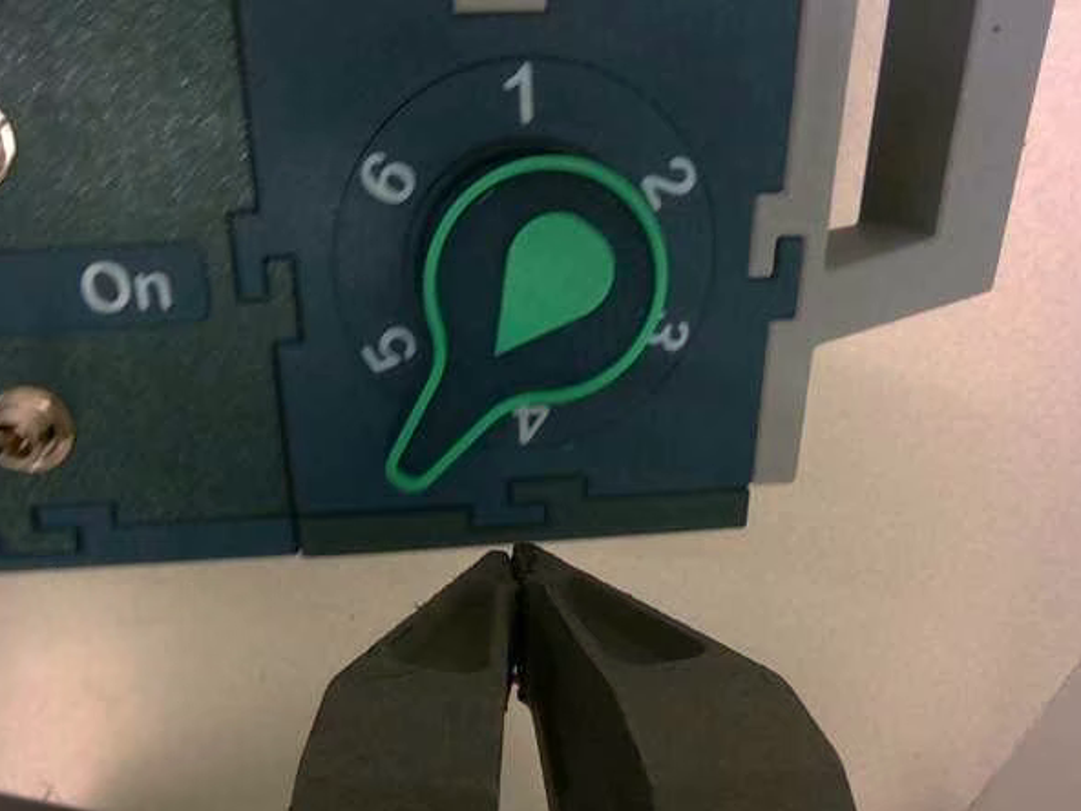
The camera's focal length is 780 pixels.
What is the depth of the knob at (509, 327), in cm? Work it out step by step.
Physical size ~ 3.8 cm
Endpoints: (423, 311), (642, 352)
Size in the image = sqrt((642 - 423)**2 + (352 - 311)**2) = 223 px
Depth = focal length * physical size / size in the image = 780 * 3.8 / 223 = 13.3 cm
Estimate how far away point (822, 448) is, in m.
0.265
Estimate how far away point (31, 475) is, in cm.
15.6
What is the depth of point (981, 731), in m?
0.319
